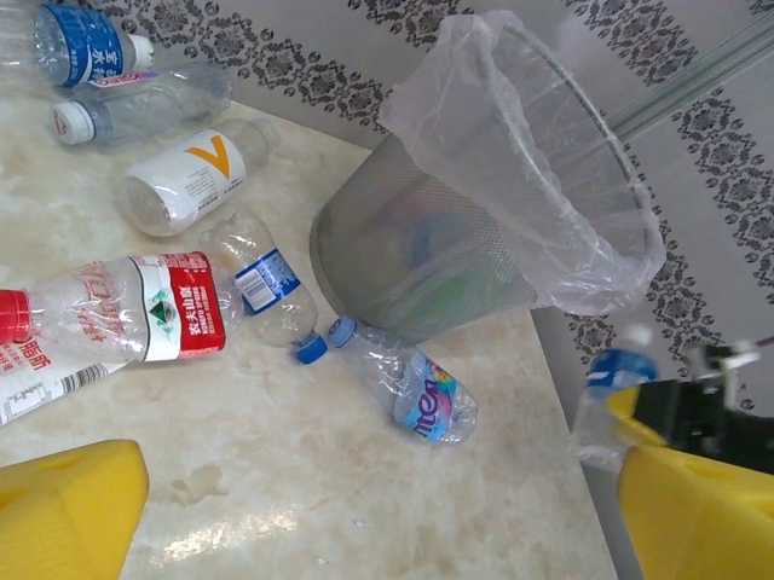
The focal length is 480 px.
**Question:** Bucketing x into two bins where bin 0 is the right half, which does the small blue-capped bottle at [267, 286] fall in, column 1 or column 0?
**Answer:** column 1

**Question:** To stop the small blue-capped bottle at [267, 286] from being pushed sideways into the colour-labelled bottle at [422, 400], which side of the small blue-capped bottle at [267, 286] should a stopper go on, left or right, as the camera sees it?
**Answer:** right

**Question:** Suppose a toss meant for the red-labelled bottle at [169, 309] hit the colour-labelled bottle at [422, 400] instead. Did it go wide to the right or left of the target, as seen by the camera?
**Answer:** right

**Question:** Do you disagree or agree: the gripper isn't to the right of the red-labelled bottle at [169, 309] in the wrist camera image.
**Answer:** disagree

